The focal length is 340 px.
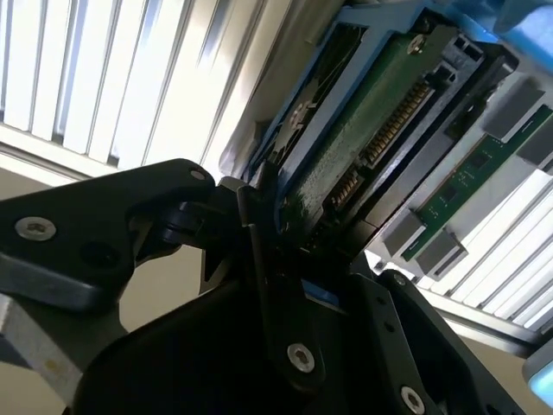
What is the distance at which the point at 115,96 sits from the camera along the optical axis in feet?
0.76

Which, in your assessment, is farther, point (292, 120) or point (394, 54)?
point (292, 120)

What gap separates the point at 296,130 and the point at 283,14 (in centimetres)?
9.9

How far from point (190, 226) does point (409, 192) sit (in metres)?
0.07

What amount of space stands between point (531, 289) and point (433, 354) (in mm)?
303

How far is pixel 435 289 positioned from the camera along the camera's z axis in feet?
1.05

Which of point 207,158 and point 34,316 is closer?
point 34,316

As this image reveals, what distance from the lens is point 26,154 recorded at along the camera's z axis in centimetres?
25.5

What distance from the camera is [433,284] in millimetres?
316

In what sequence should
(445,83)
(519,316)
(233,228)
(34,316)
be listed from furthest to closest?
(519,316), (233,228), (445,83), (34,316)

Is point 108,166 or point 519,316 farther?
point 519,316

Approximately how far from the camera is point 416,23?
9.8 centimetres

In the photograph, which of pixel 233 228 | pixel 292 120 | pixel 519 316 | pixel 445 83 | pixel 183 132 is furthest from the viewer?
pixel 519 316

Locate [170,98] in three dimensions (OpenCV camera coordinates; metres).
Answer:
(-0.070, -0.072, 0.231)

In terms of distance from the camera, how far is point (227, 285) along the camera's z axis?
85 mm

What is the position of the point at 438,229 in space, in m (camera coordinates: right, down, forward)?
(0.119, 0.018, 0.248)

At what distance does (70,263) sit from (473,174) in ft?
0.83

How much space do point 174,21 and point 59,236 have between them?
184mm

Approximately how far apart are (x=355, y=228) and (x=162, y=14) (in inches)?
7.24

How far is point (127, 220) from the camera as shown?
0.08 metres

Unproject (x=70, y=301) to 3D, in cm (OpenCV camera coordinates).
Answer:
(-3.8, 1.8, 6.3)

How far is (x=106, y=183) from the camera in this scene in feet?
0.29

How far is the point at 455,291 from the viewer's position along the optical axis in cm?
32.1
